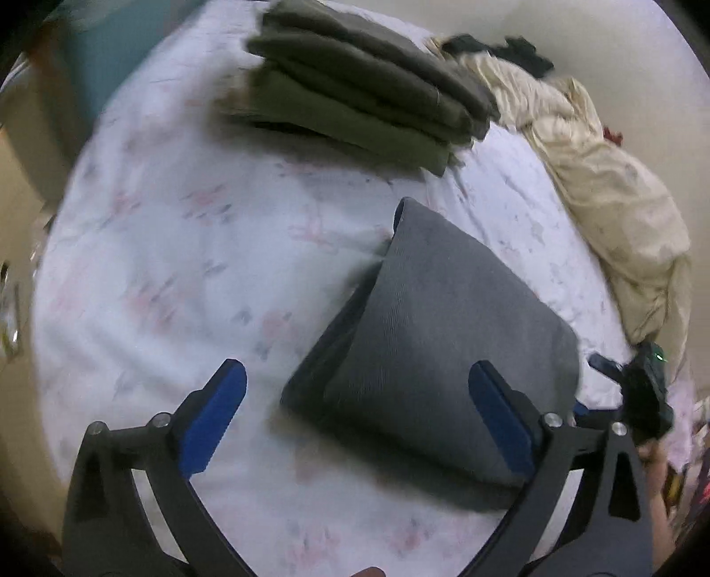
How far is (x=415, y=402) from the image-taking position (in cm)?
15.6

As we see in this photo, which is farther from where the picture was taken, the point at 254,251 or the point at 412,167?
the point at 412,167

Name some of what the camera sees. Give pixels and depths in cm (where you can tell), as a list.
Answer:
- grey pants [444,346]: 17.1 cm
- bed [178,266]: 18.7 cm
- crumpled cream fabric [613,209]

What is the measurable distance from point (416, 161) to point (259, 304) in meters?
0.238

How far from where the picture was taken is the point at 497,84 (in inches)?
24.54

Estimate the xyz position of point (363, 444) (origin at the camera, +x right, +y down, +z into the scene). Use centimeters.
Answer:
(0.5, 12.4, 18.7)

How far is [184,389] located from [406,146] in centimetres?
31.0

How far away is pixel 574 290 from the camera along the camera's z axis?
1.332 feet

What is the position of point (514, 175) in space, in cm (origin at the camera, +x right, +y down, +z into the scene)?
(32.5, -22.6, 46.5)

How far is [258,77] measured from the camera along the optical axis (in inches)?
7.50

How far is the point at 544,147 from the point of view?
57.8 centimetres

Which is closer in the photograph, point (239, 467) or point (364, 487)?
point (239, 467)

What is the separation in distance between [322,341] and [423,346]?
0.263 feet

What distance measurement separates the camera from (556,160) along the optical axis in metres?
0.550

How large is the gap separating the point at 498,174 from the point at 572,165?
343 mm

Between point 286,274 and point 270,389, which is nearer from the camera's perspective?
point 270,389

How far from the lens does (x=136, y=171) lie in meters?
0.187

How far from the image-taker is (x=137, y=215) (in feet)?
0.595
